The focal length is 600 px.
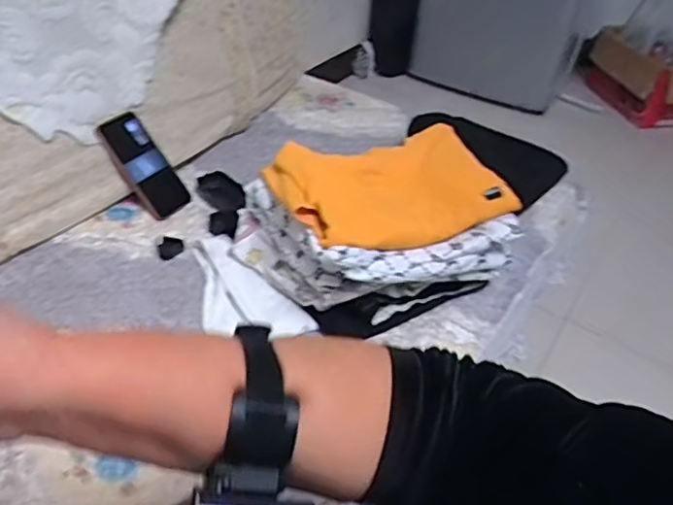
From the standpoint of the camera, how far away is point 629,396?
59.39 inches

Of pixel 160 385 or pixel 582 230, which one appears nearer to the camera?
pixel 160 385

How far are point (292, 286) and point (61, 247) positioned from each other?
32.4 centimetres

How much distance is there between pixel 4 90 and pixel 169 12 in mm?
264

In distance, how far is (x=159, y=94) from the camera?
2.955ft

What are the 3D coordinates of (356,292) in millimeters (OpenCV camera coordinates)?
(24, 47, 697)

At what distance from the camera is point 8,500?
22.16 inches

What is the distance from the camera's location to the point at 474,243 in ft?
2.33

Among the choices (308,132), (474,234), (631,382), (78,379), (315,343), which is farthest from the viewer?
(631,382)

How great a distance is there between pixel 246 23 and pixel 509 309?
601 mm

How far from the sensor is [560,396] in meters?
0.33

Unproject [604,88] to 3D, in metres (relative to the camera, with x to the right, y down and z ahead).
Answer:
(0.761, -0.464, 1.706)

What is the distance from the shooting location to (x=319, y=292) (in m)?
0.69

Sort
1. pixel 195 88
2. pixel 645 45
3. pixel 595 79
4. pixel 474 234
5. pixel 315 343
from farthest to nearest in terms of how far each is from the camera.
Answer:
pixel 595 79 → pixel 645 45 → pixel 195 88 → pixel 474 234 → pixel 315 343

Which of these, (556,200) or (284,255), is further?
(556,200)

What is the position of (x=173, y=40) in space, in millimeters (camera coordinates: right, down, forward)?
(-242, -315, 893)

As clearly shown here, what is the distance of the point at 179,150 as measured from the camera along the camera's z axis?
0.93 m

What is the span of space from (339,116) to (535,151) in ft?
1.13

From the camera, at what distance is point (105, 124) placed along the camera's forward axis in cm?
83.4

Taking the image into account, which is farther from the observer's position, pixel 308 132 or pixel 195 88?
pixel 308 132

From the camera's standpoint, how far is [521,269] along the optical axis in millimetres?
838

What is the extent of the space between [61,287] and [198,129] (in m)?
0.34

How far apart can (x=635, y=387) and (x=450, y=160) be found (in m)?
1.04
